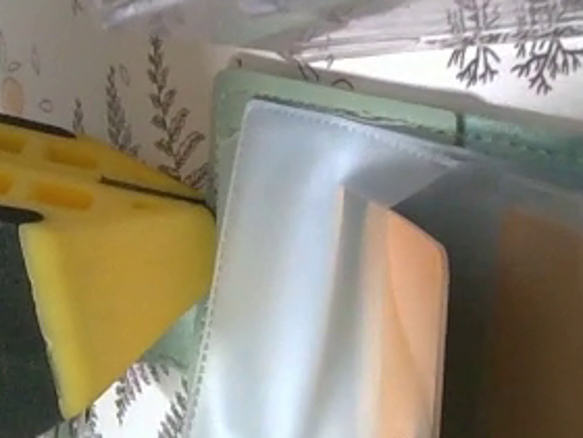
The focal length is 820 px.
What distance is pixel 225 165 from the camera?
161 millimetres

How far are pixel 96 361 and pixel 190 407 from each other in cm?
3.8

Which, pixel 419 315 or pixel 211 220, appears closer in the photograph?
pixel 419 315

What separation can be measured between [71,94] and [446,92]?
4.52 inches

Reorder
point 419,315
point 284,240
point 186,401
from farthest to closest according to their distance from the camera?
point 186,401 > point 284,240 > point 419,315

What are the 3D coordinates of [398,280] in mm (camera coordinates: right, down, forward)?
(16, 9, 119)

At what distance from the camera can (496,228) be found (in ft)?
0.366

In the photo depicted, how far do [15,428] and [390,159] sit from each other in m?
0.076

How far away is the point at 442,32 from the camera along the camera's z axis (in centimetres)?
11.0

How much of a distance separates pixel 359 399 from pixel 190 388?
0.056 m

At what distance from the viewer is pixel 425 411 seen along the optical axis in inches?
4.07

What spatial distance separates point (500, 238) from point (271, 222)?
4.9 cm

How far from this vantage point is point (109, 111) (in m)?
0.192

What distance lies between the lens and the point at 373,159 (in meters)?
0.128

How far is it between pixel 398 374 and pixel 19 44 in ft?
0.495

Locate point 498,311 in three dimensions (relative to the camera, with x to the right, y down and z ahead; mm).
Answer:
(29, 13, 112)

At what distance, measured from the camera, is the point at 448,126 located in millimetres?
119

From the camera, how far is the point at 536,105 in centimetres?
10.7

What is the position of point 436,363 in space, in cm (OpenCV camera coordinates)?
(1.8, 1.8, 10.0)

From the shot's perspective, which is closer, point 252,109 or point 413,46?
point 413,46

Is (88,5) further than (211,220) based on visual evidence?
Yes

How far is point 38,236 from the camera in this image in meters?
0.131

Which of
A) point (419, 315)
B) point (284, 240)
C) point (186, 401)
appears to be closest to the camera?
point (419, 315)
